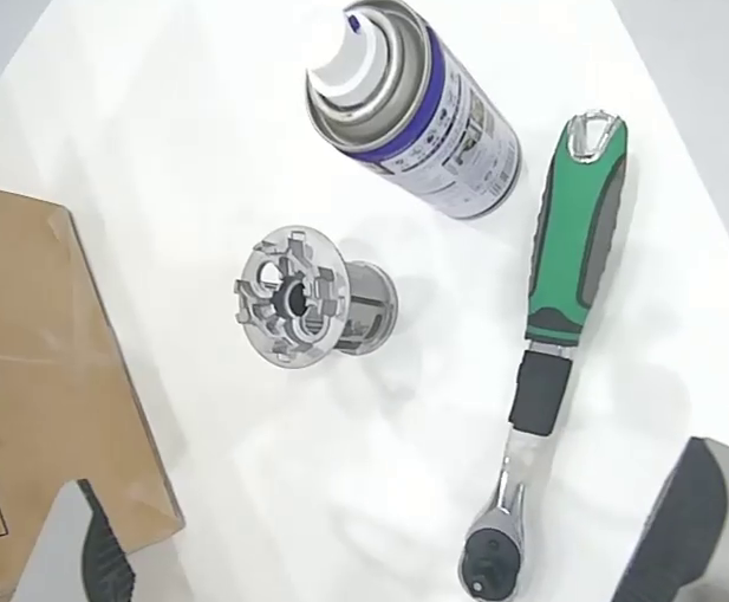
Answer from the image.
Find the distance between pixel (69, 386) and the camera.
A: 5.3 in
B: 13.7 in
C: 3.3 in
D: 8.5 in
B
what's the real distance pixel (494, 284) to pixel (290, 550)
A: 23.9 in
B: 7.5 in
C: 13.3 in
B
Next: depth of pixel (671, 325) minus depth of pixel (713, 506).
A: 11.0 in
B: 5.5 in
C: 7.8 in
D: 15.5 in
B
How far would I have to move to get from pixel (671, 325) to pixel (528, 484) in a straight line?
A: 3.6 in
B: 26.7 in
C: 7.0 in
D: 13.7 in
A
